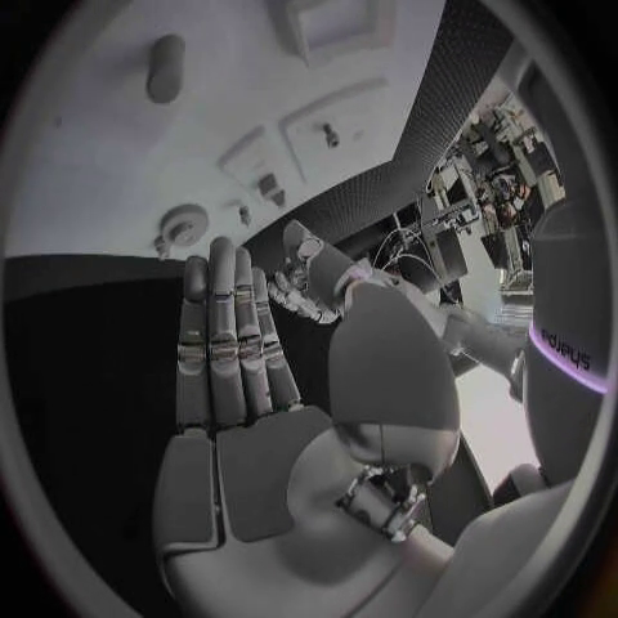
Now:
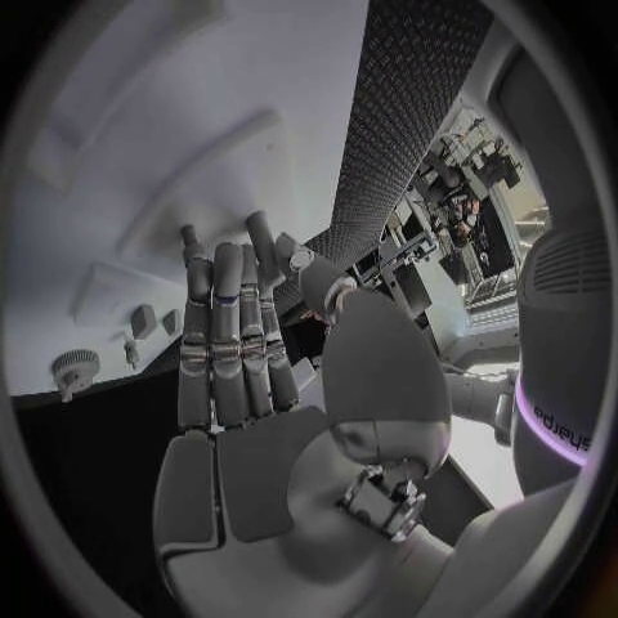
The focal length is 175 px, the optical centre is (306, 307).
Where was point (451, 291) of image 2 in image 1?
[489, 272]
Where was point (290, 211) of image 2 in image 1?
[372, 140]
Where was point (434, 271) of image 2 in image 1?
[475, 246]
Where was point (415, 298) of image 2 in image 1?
[453, 265]
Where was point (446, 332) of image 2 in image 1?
[478, 313]
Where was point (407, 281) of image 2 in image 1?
[446, 248]
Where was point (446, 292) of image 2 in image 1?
[483, 272]
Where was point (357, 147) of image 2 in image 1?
[417, 108]
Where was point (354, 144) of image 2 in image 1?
[416, 106]
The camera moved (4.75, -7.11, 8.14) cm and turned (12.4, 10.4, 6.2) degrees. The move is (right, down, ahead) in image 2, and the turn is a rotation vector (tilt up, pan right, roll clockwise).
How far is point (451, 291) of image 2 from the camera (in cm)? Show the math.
Same point in image 1: (489, 272)
Lens distortion: too large to triangulate
Estimated depth: about 278.5 cm
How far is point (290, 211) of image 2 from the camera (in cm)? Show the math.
Same point in image 1: (372, 140)
Lens distortion: too large to triangulate
Estimated depth: about 14.5 cm
